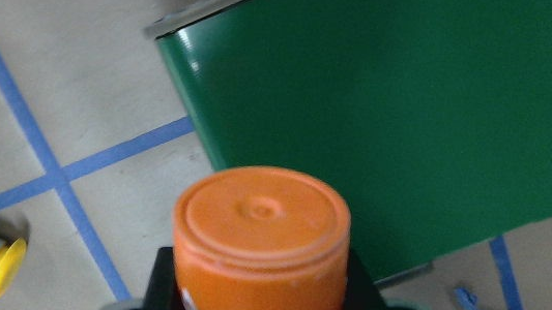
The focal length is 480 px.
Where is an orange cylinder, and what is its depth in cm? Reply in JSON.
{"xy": [263, 231], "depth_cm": 12.1}
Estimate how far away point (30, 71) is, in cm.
27.3
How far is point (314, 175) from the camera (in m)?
0.217
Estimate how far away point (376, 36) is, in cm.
19.9
